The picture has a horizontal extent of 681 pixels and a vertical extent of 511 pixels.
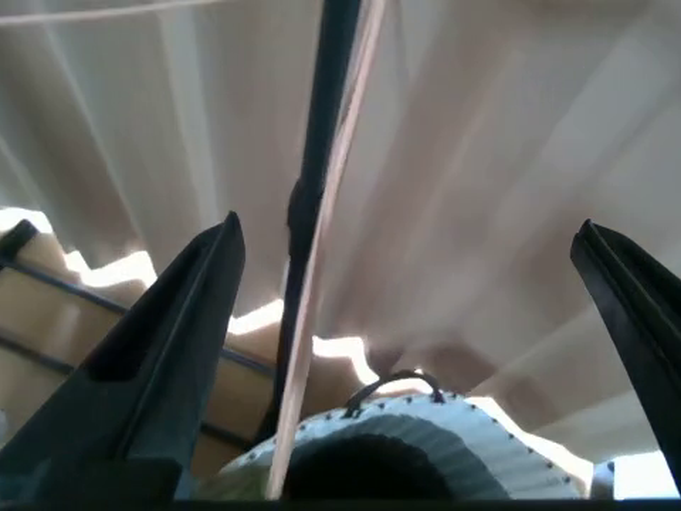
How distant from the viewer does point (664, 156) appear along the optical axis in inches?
16.34

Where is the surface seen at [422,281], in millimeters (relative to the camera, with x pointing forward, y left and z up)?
(752, -136, -44)

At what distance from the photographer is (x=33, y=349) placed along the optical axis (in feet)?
3.527

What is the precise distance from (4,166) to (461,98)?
0.926 metres

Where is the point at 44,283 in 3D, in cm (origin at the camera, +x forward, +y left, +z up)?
(114.7, 69.9, -6.6)

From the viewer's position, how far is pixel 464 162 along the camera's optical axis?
51.2cm

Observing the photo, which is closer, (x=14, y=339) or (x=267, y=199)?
(x=267, y=199)

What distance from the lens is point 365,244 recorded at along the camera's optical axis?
28.73 inches

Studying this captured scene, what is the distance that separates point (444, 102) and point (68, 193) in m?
0.784

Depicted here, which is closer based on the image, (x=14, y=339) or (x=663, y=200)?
(x=663, y=200)

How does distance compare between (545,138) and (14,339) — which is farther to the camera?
(14,339)

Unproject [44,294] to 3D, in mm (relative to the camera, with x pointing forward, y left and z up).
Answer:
(1135, 691, -92)

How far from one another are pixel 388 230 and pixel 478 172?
19.3 cm

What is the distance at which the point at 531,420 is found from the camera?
3.633 feet

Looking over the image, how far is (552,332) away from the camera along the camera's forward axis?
75.0 centimetres

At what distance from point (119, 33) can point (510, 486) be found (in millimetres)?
874

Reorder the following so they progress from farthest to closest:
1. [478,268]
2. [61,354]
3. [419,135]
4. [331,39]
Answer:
[61,354], [478,268], [419,135], [331,39]

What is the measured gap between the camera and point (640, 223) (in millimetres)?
491

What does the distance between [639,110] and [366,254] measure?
1.469ft

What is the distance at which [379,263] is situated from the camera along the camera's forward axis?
76.1 cm

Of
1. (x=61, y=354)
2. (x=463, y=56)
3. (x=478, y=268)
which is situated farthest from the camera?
(x=61, y=354)

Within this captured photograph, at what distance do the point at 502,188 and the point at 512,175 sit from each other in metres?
0.024

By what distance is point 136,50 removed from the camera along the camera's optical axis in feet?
1.845
